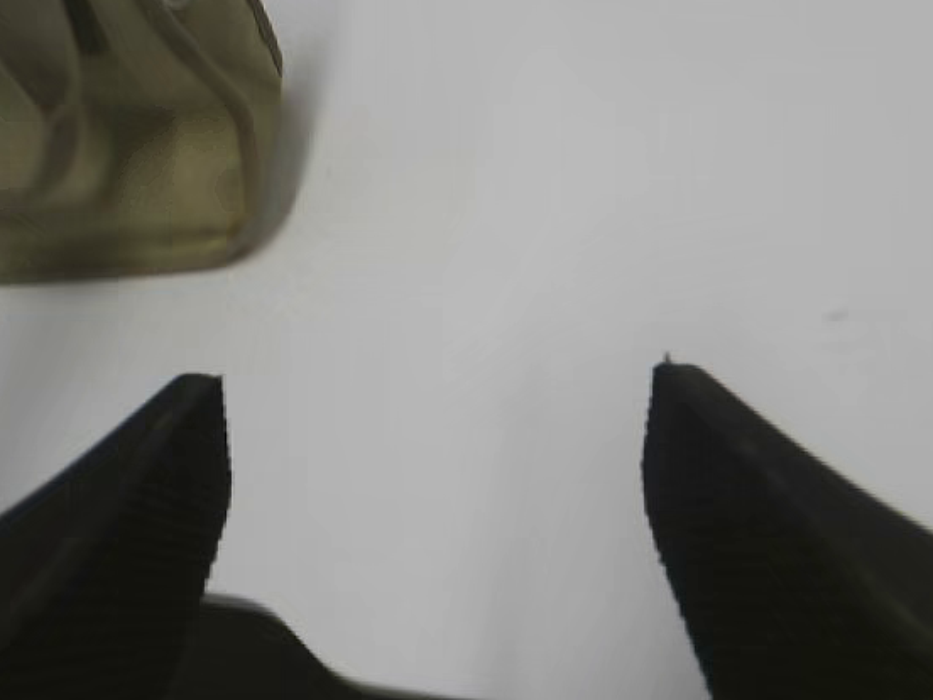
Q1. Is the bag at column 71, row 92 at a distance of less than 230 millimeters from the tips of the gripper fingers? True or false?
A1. false

